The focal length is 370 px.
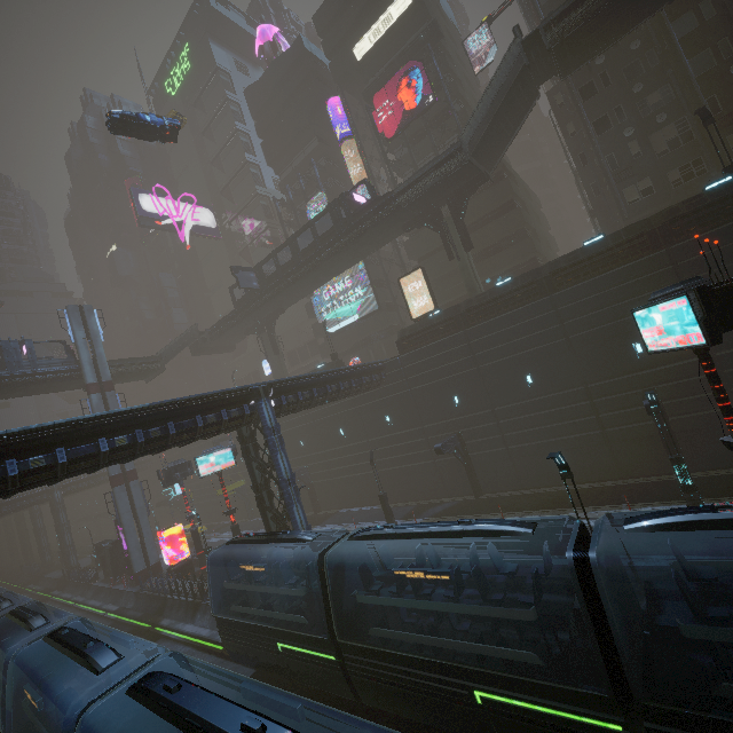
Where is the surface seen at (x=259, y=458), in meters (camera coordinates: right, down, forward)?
(-6.22, 5.36, 21.30)

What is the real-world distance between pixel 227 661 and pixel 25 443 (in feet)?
47.9

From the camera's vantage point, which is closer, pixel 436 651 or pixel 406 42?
pixel 436 651

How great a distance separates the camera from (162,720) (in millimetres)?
8719

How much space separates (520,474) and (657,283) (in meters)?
14.3

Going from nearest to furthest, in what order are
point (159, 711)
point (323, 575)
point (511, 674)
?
1. point (159, 711)
2. point (511, 674)
3. point (323, 575)

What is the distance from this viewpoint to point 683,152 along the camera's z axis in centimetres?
2692

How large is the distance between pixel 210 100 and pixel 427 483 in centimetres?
7515

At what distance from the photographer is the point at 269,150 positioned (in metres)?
51.2

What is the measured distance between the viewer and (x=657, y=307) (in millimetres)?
10570

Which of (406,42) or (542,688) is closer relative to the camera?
(542,688)

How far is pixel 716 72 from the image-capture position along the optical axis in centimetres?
2441

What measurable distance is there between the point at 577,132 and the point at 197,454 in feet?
186

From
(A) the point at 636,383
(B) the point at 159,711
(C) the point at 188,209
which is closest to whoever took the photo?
(B) the point at 159,711

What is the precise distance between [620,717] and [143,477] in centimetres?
7291

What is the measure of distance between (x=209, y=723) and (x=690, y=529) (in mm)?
9229

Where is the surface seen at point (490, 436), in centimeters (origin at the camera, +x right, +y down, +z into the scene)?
(897, 509, 2647)

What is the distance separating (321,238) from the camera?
34.4 meters

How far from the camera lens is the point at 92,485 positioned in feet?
178

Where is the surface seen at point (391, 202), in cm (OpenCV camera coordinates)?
(200, -1335, 2977)

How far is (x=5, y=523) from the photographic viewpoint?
77.1 metres

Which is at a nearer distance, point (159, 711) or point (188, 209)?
point (159, 711)

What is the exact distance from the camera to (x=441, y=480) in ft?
96.5
